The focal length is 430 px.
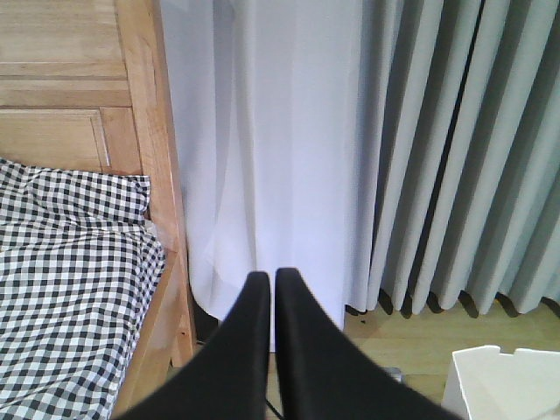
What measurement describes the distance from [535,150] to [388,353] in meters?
0.672

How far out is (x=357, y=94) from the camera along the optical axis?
943 millimetres

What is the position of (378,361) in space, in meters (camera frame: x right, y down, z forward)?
(0.301, 0.477, 1.232)

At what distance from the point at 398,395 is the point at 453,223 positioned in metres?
1.284

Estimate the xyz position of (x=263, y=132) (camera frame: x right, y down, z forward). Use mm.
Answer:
(-16, -128, 929)

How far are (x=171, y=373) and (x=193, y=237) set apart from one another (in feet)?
1.354

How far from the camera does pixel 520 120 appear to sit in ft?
3.479

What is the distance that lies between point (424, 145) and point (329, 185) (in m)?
0.293

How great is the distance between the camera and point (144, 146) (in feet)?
2.870

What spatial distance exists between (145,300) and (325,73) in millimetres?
577

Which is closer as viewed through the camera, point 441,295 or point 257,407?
point 257,407

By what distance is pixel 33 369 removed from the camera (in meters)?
0.567

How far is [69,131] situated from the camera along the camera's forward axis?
871mm

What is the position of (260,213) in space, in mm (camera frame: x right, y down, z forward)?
(-25, 50, 995)

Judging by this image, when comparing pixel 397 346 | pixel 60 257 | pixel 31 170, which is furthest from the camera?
pixel 397 346

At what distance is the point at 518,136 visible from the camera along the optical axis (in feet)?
3.713

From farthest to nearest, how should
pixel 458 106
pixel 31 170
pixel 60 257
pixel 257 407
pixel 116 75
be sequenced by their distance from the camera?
pixel 458 106, pixel 31 170, pixel 116 75, pixel 60 257, pixel 257 407

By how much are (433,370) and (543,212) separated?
1.768 ft

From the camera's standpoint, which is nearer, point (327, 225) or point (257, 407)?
point (257, 407)

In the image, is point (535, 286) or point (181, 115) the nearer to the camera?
point (181, 115)

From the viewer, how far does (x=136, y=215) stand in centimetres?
90.2

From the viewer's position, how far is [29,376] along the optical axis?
1.821 feet

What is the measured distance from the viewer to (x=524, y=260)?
1318mm
